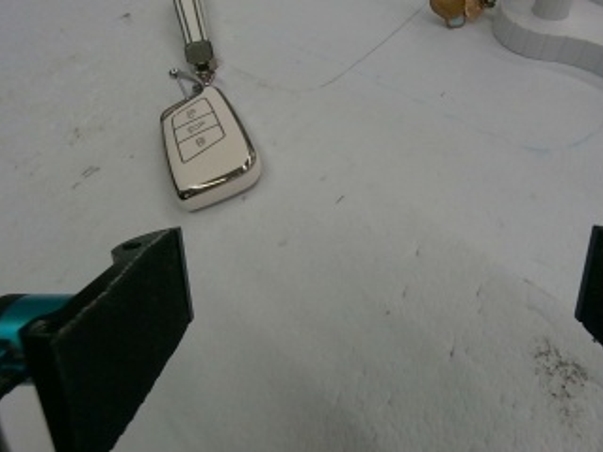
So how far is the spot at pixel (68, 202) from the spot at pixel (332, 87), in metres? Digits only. 0.146
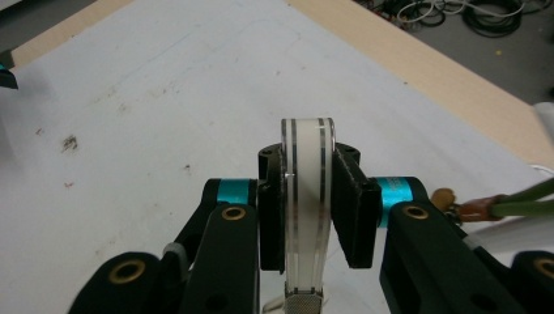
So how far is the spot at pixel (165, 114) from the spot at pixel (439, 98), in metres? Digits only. 0.326
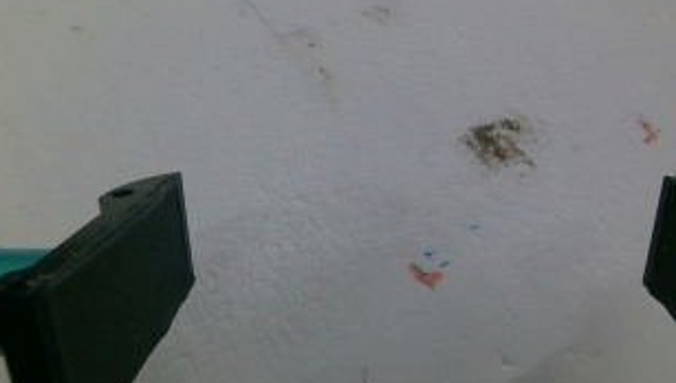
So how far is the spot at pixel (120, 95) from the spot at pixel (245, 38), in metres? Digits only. 0.049
